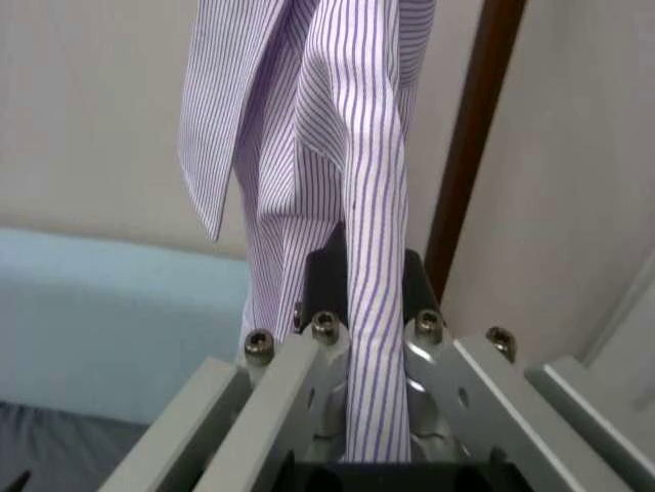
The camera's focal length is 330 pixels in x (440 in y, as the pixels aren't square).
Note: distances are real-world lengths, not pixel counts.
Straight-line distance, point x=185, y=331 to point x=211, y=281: 97 millimeters.
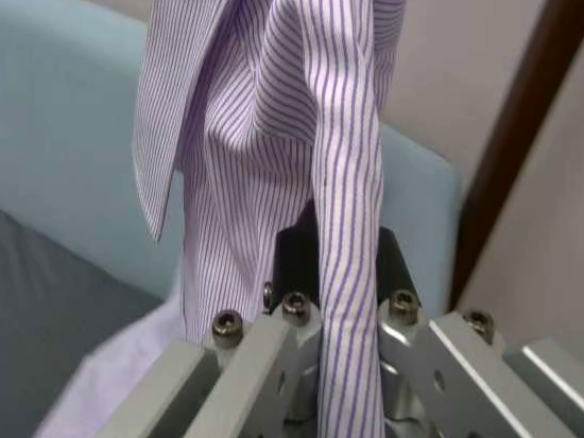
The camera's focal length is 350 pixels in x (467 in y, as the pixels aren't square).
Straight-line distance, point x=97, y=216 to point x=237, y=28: 629 millimeters.
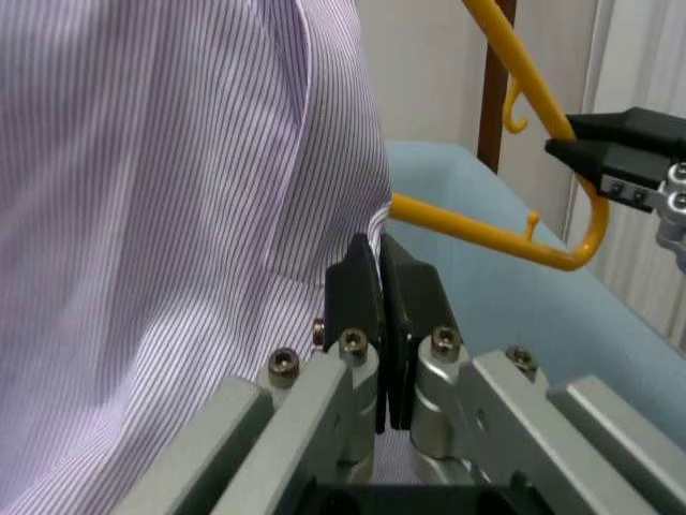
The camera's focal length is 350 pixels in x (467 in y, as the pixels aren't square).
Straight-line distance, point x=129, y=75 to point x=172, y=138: 24 millimeters.
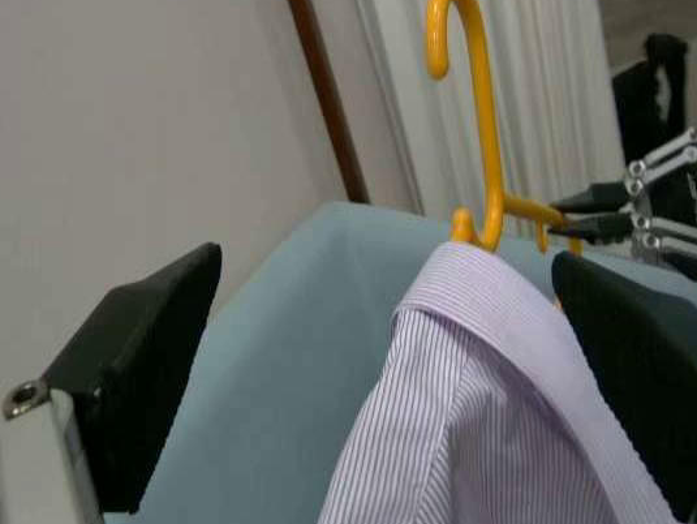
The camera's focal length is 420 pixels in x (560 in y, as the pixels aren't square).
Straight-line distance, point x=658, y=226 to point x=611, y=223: 32 millimeters.
